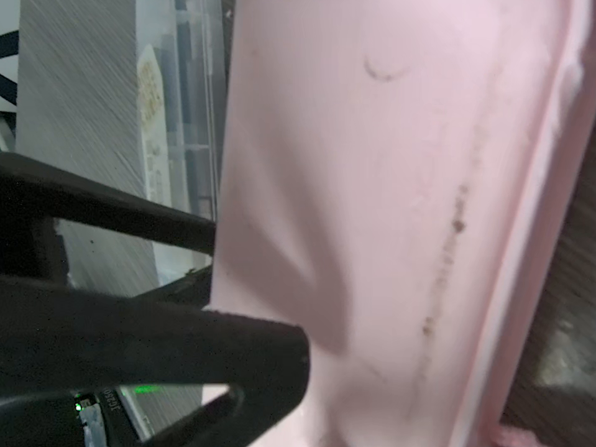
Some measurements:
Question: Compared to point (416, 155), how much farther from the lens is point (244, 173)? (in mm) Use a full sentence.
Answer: Depth-wise, point (244, 173) exceeds point (416, 155) by 43 millimetres.

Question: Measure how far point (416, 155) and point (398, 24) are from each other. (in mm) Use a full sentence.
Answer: The estimated distance from point (398, 24) to point (416, 155) is 23 millimetres.

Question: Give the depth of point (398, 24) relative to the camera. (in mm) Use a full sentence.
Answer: The depth of point (398, 24) is 77 millimetres.

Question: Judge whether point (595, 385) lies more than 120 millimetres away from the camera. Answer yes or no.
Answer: no

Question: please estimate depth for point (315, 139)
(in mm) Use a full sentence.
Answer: Point (315, 139) has a depth from the camera of 96 millimetres.

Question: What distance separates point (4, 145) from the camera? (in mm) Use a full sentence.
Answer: As far as I can tell, point (4, 145) is 469 millimetres from the camera.

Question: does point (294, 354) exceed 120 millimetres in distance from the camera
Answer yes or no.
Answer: no

